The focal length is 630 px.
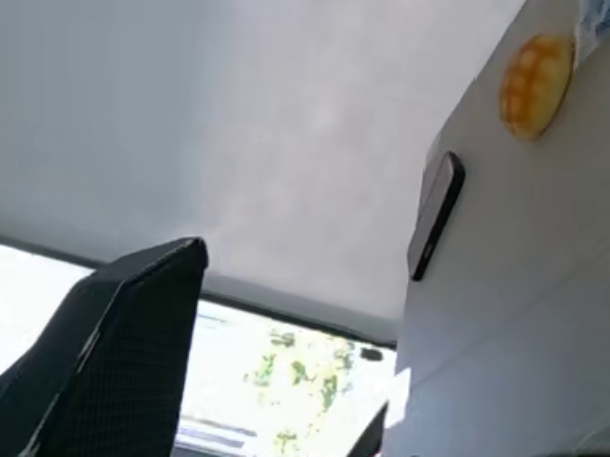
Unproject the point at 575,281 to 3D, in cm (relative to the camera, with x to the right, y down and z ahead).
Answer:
(17.6, 3.5, 39.5)

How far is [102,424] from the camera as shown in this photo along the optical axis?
6.9 cm

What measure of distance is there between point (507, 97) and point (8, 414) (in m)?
0.524

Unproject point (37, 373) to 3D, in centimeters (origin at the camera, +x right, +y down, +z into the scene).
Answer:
(-2.7, 1.5, 6.7)

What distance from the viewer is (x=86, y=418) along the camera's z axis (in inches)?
2.60

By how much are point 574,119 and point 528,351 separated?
0.592 ft

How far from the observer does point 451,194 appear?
73.2 centimetres

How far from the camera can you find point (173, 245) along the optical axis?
10.2 centimetres

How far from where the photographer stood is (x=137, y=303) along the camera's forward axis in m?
0.078

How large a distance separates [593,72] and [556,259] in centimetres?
14.8

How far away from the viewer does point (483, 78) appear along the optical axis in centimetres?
74.8

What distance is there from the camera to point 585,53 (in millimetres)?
474

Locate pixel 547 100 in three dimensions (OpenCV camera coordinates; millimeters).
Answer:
(200, -106, 497)

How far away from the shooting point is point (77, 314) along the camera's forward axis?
2.95 inches

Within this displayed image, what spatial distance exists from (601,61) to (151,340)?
18.02 inches

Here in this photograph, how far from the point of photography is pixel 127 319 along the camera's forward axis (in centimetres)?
7.5
